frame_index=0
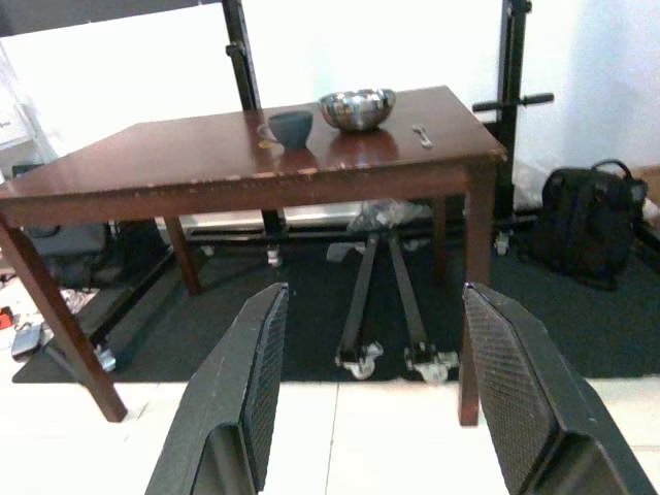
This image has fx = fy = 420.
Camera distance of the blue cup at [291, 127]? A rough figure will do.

31 inches

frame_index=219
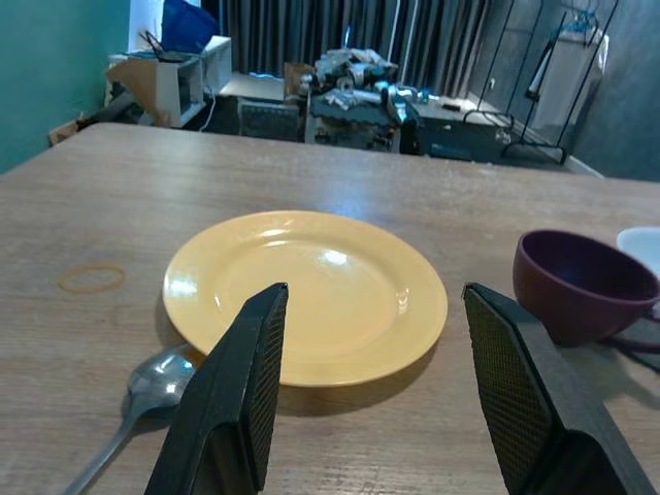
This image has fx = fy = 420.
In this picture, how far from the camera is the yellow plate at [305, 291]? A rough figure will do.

12 inches

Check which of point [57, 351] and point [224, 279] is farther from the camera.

point [224, 279]

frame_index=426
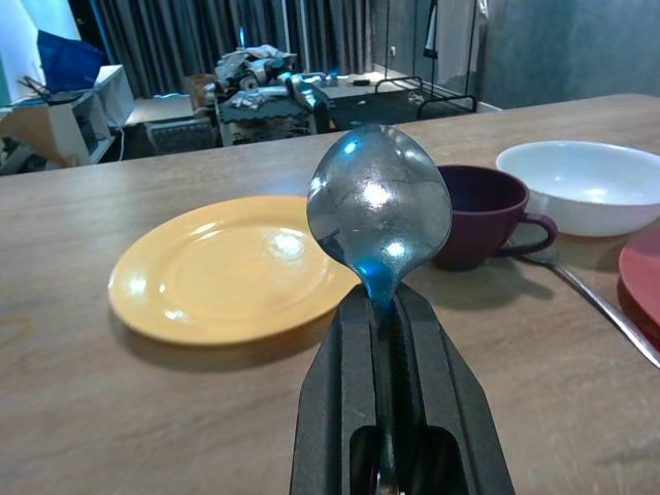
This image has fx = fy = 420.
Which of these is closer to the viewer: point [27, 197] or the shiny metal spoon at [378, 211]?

the shiny metal spoon at [378, 211]

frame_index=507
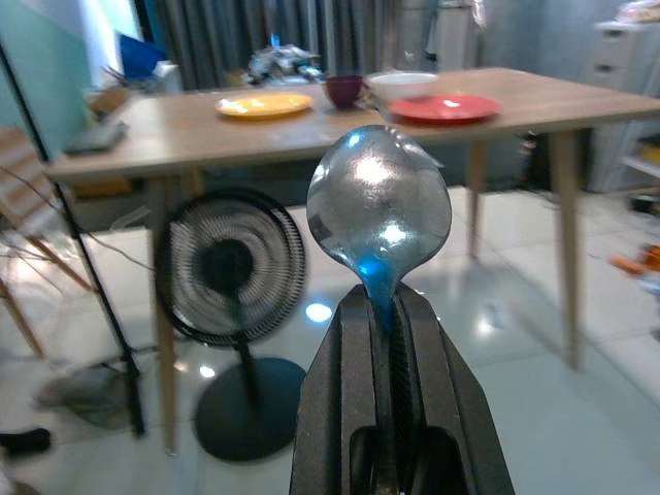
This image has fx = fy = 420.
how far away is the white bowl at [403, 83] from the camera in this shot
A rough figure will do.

35 inches

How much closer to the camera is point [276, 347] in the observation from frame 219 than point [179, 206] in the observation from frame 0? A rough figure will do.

27 inches

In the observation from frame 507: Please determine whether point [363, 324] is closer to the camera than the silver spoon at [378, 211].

yep

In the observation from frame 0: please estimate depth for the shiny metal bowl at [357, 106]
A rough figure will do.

32 inches

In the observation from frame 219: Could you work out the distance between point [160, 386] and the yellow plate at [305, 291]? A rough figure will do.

5 inches

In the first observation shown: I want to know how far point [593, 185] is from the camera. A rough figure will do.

52 inches

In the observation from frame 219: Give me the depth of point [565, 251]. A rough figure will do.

13 inches

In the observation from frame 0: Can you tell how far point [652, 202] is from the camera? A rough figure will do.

57 inches

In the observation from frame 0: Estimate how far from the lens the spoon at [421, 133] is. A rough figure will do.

31 inches

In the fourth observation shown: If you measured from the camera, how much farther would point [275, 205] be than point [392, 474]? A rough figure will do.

30 inches

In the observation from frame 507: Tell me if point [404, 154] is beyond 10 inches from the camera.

nope

